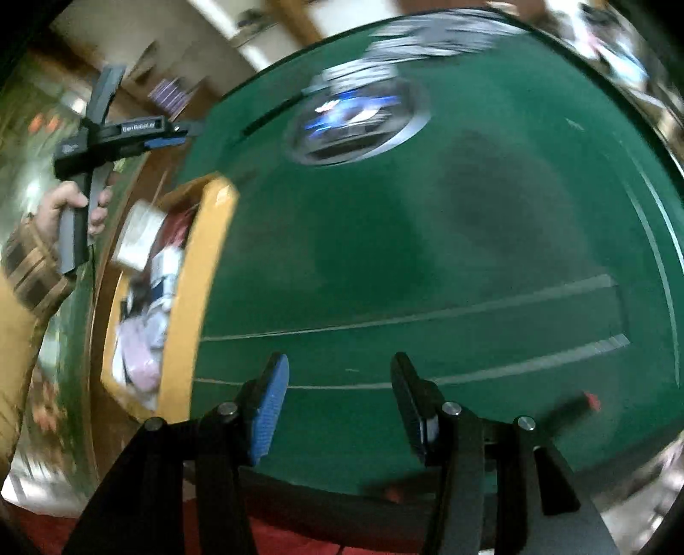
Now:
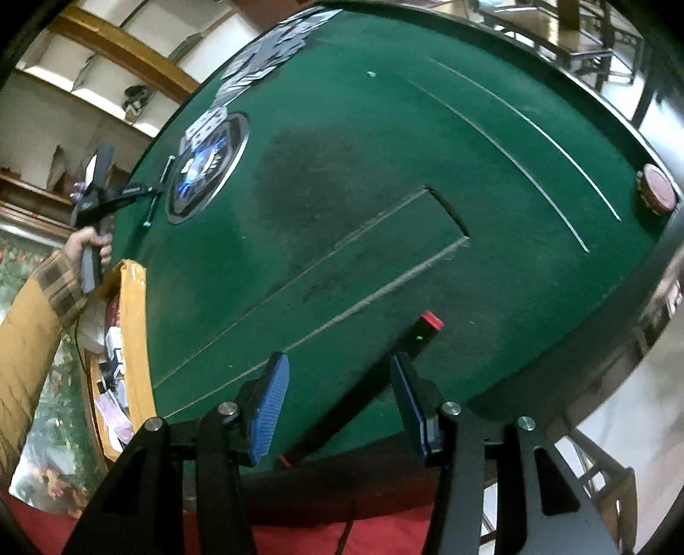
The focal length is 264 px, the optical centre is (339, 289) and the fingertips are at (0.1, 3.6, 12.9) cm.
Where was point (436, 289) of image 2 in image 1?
[599, 376]
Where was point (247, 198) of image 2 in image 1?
[430, 181]
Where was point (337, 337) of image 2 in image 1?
[505, 387]
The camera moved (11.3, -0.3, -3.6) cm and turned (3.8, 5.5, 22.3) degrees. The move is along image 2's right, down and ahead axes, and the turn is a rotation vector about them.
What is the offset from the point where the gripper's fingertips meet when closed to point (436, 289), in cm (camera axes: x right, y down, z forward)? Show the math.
Match in image 1: (599, 376)
Lens distortion: too large to triangulate
Depth by eye: about 15.4 cm
Right of the camera: about 5.9 cm
Down from the camera: about 0.0 cm
From the fingertips = (right, down, depth) - fingertips = (5.9, 0.0, 15.4) - (0.1, 3.6, 12.9) = (5.8, -3.6, 2.5) cm
Would the fingertips close on that exact spot? no
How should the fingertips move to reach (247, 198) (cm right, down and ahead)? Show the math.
Match in image 1: (430, 181)
Lens distortion: too large to triangulate
Depth by eye: about 25.0 cm
Right of the camera: about -9.5 cm
Down from the camera: about -9.4 cm
From the fingertips = (right, down, depth) - fingertips = (-9.5, -9.4, 25.0) - (0.1, 3.6, 12.9) = (-9.6, -13.0, 12.1) cm
Would the fingertips close on that exact spot? no
